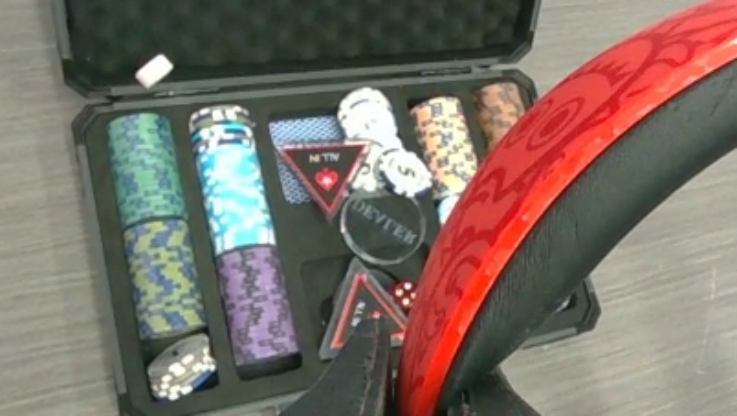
The camera is separated from the surface at (140, 295) by 47.8 cm.
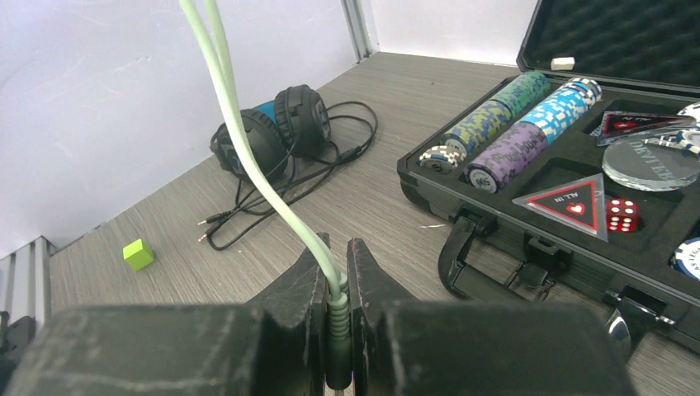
The camera is separated from the surface at (108, 179) by 62.2 cm.
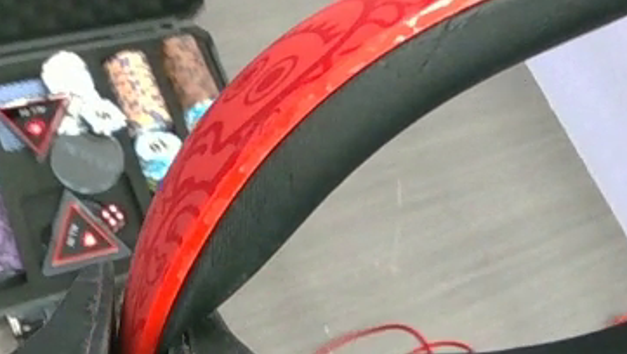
The camera is separated from the surface at (145, 23) by 65.9 cm.
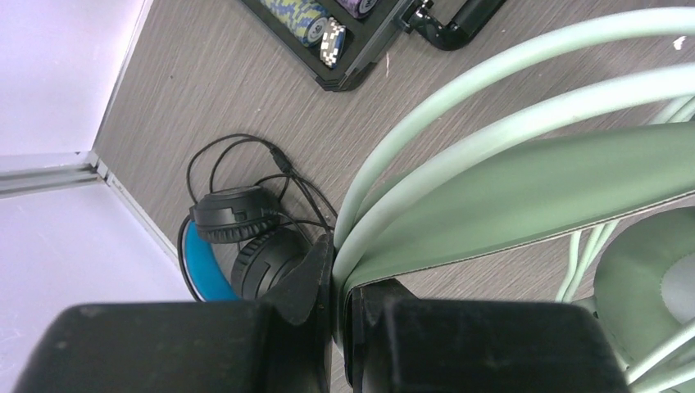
The camera is separated from the surface at (259, 110) by 45.4 cm.
